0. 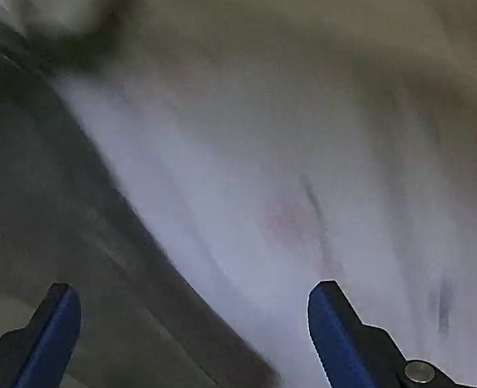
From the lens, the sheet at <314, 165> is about 7 inches away.
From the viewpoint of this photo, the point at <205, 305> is 6 inches away.
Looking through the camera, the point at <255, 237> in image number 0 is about 6 inches away.
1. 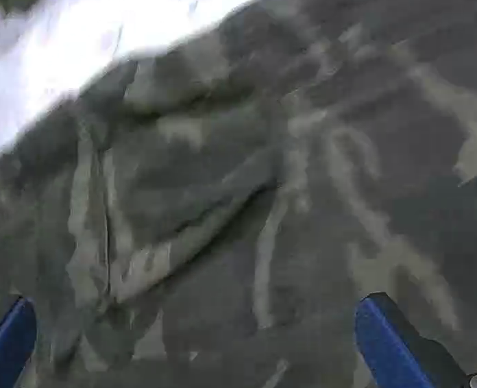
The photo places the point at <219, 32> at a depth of 11 inches.
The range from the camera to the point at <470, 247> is 7 inches.
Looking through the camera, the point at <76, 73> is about 15 inches away.
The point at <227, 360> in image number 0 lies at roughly 6 inches from the camera.
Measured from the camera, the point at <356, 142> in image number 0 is 7 inches away.
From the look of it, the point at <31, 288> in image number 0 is 6 inches from the camera.
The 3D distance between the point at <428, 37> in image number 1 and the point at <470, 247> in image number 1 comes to 4 inches.
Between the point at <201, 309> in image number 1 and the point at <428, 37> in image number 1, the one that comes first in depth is the point at <428, 37> in image number 1.
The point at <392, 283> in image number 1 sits 8 inches from the camera.
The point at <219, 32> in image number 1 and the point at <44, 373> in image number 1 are 12 inches apart.
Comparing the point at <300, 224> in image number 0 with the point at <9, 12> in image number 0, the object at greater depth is the point at <9, 12> in image number 0.
